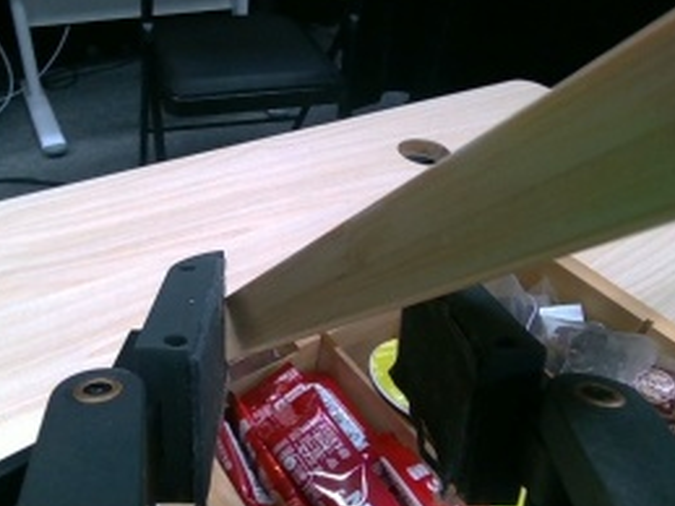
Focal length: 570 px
Q1. Estimate how far from the lens pixel x=366, y=369 is. (in cm) Answer in a sentence.
A1. I'd say 26.0 cm.

Q2. Say the depth of pixel x=209, y=27. (in cm) Tell me briefly.
A2. Looks like 136.2 cm.

Q3. Which is closer to where the photo was taken from, pixel x=87, y=267 or pixel x=373, y=53? Answer in a sentence.
A3. Pretty sure it's pixel x=87, y=267.

Q4. How much farther from the viewer is pixel x=97, y=16 than pixel x=337, y=142 in cm? Tell me briefly.
A4. About 126.5 cm.

Q5. what is distance of pixel x=311, y=376 to the camera
(in cm) Tell me briefly.
A5. Around 23.1 cm.

Q6. If I drew a straight line from pixel x=87, y=267 to pixel x=97, y=16, how long would it be in cm? Tell me briefly.
A6. Looks like 176.2 cm.

Q7. How far is it from pixel x=366, y=369 over to pixel x=209, y=27 in cm? Tell me briefly.
A7. Around 129.5 cm.

